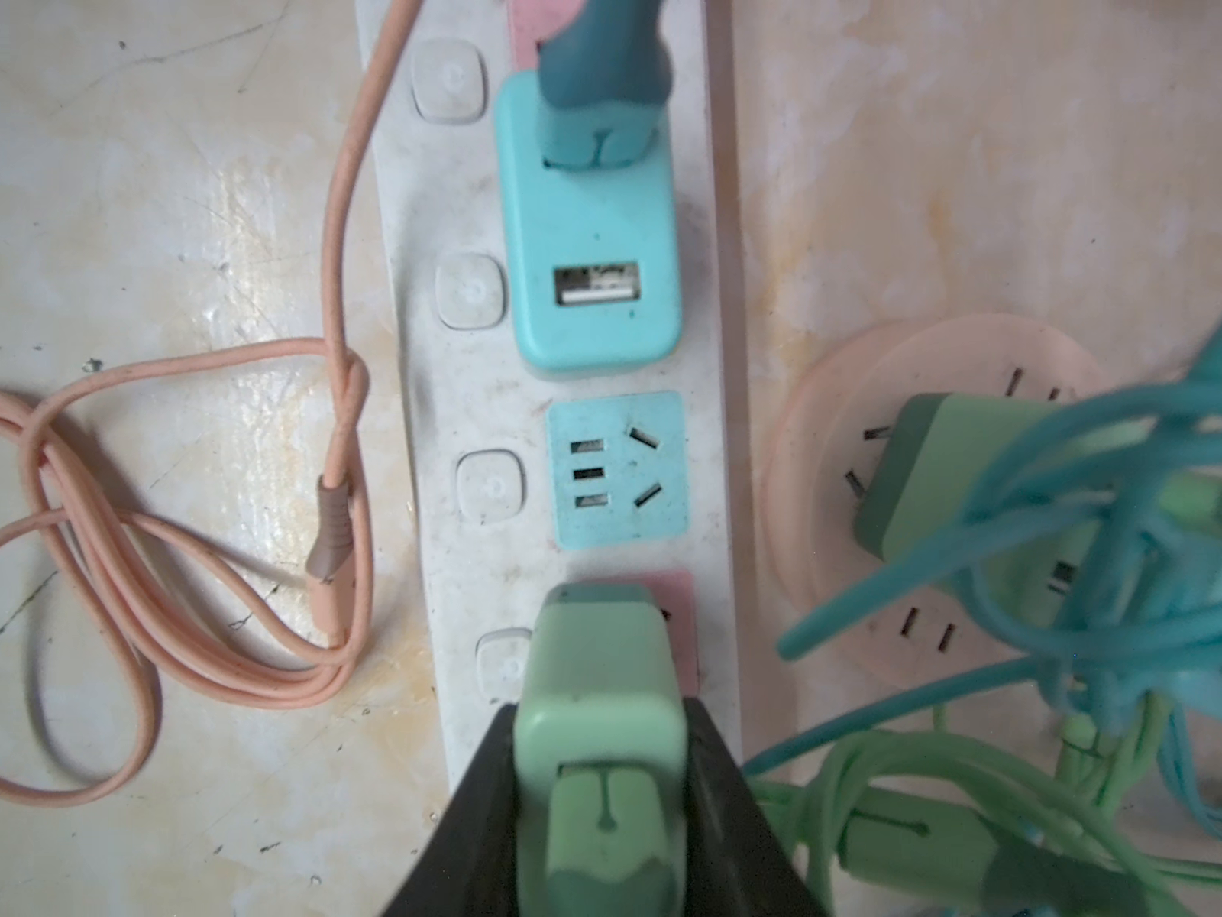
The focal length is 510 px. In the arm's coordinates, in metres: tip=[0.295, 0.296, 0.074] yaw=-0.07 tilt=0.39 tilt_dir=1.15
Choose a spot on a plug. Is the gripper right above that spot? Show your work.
Plug: at (599, 659)
Where the gripper would land: (594, 728)
Offset right in the image ≈ 0.000 m
Offset up in the image ≈ 0.017 m
Image right, in the arm's axes = (cos(yaw), sin(yaw)) = (cos(-0.07), sin(-0.07)) = (0.998, -0.070)
Image up, in the arm's axes = (-sin(yaw), cos(yaw)) = (0.070, 0.998)
Move = offset right × image right + offset up × image up = 0.000 × (0.998, -0.070) + 0.017 × (0.070, 0.998) = (0.001, 0.017) m
New position = tip + move = (0.295, 0.296) + (0.001, 0.017) = (0.296, 0.313) m
Distance to move = √(0.001² + 0.017²) = 0.017 m
Lined up (within 0.02 m)? 0.017 < 0.02, so yes
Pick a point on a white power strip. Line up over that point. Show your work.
White power strip: at (459, 398)
Where the gripper would land: (594, 728)
Offset right in the image ≈ -0.026 m
Offset up in the image ≈ 0.055 m
Image right, in the arm's axes = (cos(yaw), sin(yaw)) = (cos(-0.07), sin(-0.07)) = (0.998, -0.070)
Image up, in the arm's axes = (-sin(yaw), cos(yaw)) = (0.070, 0.998)
Move = offset right × image right + offset up × image up = -0.026 × (0.998, -0.070) + 0.055 × (0.070, 0.998) = (-0.022, 0.057) m
New position = tip + move = (0.295, 0.296) + (-0.022, 0.057) = (0.273, 0.353) m
Distance to move = √((-0.022)² + 0.057²) = 0.061 m
Lined up before moving (within 0.02 m)? 0.061 ≥ 0.02, so no
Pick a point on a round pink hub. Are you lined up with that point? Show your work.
Round pink hub: at (824, 491)
Where the gripper would land: (594, 728)
Offset right in the image ≈ 0.066 m
Offset up in the image ≈ 0.033 m
Image right, in the arm's axes = (cos(yaw), sin(yaw)) = (cos(-0.07), sin(-0.07)) = (0.998, -0.070)
Image up, in the arm's axes = (-sin(yaw), cos(yaw)) = (0.070, 0.998)
Move = offset right × image right + offset up × image up = 0.066 × (0.998, -0.070) + 0.033 × (0.070, 0.998) = (0.068, 0.028) m
New position = tip + move = (0.295, 0.296) + (0.068, 0.028) = (0.363, 0.324) m
Distance to move = √(0.068² + 0.028²) = 0.074 m
Lined up (within 0.02 m)? 0.074 ≥ 0.02, so no
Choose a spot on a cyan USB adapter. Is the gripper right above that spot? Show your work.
Cyan USB adapter: at (591, 238)
Where the gripper would land: (594, 728)
Offset right in the image ≈ -0.002 m
Offset up in the image ≈ 0.079 m
Image right, in the arm's axes = (cos(yaw), sin(yaw)) = (cos(-0.07), sin(-0.07)) = (0.998, -0.070)
Image up, in the arm's axes = (-sin(yaw), cos(yaw)) = (0.070, 0.998)
Move = offset right × image right + offset up × image up = -0.002 × (0.998, -0.070) + 0.079 × (0.070, 0.998) = (0.004, 0.079) m
New position = tip + move = (0.295, 0.296) + (0.004, 0.079) = (0.299, 0.375) m
Distance to move = √(0.004² + 0.079²) = 0.079 m
Lined up (within 0.02 m)? 0.079 ≥ 0.02, so no
